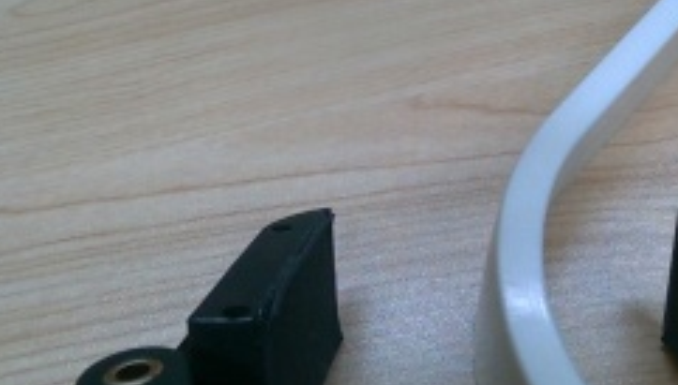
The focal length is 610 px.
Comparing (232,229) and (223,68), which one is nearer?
(232,229)

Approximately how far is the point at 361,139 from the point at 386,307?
0.127ft

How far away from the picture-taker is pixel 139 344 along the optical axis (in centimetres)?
11.2

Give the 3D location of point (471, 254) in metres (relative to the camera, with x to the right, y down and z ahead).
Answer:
(0.025, 0.012, 0.112)

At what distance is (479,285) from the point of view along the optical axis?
4.26 inches

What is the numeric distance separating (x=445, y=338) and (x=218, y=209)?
5.2 cm

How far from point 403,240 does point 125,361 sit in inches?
2.31

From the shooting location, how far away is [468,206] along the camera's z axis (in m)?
0.12

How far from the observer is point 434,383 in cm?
10.0

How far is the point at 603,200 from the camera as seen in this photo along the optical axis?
0.11 meters

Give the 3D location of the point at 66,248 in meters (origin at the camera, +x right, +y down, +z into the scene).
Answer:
(-0.051, 0.011, 0.125)

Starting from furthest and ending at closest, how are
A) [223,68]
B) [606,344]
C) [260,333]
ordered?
[223,68], [606,344], [260,333]

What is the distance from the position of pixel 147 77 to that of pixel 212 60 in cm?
1.5

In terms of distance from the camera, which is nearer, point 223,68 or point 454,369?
point 454,369

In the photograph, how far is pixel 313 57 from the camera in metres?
0.14

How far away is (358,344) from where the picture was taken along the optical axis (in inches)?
4.16

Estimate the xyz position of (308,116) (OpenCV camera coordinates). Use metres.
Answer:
(-0.006, -0.016, 0.136)

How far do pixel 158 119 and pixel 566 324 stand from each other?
9.5 cm

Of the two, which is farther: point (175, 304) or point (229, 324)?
point (175, 304)

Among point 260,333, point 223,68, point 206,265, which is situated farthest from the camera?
point 223,68

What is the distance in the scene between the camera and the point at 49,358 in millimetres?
113

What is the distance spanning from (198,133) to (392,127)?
41 millimetres

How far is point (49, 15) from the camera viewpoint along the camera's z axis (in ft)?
0.54
